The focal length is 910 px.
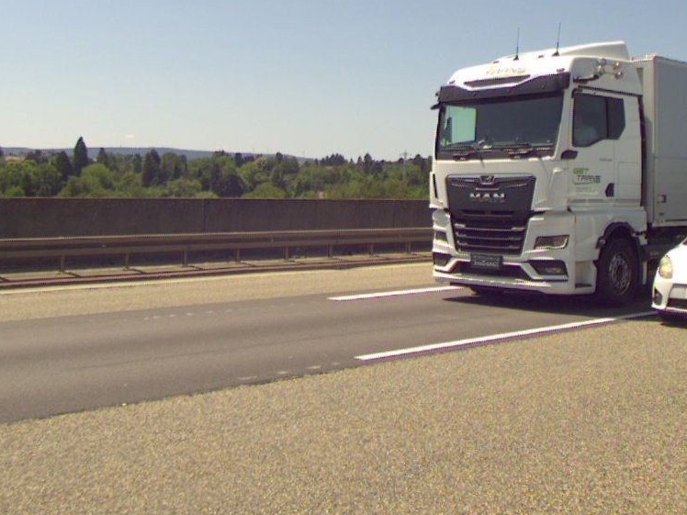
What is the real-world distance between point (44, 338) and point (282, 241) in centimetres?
989

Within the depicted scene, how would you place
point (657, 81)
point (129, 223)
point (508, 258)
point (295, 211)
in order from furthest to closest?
point (295, 211), point (129, 223), point (657, 81), point (508, 258)

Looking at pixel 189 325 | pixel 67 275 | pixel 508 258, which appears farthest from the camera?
pixel 67 275

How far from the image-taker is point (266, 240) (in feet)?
62.2

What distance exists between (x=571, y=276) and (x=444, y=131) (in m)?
2.98

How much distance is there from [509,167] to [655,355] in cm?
449

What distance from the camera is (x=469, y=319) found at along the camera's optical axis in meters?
11.7

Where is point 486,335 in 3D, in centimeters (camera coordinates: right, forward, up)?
(162, 1066, -85)

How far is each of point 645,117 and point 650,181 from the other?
36.6 inches

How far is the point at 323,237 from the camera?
20164 millimetres

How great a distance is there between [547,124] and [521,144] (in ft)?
7.83

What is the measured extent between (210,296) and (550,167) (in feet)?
17.3

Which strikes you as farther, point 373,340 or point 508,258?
point 508,258

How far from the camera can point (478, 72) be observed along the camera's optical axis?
45.0 feet

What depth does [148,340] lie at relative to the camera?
9.70 metres

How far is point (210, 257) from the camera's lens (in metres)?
19.3

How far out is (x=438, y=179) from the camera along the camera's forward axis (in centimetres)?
1397

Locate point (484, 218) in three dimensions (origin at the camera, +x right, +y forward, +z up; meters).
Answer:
(2.04, 13.50, 0.56)

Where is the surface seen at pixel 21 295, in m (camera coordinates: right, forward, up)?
(-4.93, 13.74, -0.56)

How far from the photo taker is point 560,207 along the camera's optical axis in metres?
12.5

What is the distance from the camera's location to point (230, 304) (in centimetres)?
1298

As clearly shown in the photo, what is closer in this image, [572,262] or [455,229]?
[572,262]

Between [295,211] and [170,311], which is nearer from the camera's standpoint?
[170,311]
